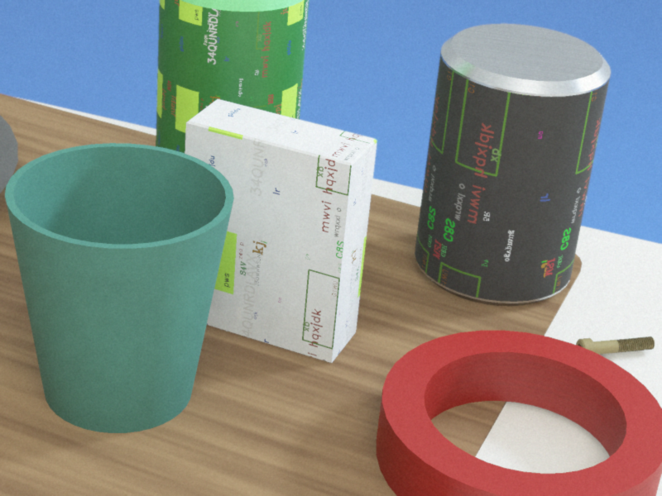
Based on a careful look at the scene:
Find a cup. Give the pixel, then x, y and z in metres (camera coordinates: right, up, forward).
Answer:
(118, 296), at (-0.074, -0.017, 0.491)

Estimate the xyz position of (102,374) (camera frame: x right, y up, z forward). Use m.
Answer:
(-0.083, -0.046, 0.513)

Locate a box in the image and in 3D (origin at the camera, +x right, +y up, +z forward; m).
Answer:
(288, 226), at (-0.017, 0.009, 0.562)

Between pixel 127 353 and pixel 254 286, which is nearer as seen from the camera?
pixel 127 353

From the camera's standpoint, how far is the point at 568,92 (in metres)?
0.583

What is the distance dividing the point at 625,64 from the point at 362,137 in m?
2.132

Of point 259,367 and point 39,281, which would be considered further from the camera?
point 259,367

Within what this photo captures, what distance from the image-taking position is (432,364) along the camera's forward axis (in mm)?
547

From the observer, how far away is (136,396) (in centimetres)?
52.2

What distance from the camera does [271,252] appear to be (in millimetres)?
571

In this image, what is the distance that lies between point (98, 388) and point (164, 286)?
0.171 ft

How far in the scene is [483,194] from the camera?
607 mm

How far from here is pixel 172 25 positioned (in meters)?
0.597

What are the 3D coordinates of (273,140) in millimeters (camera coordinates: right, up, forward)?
(-23, 42, 551)

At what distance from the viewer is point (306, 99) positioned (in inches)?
92.19

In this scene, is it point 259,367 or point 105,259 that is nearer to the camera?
point 105,259

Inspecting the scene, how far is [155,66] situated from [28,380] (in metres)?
1.898

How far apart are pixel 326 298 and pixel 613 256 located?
0.185 metres

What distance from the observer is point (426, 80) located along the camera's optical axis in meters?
2.457
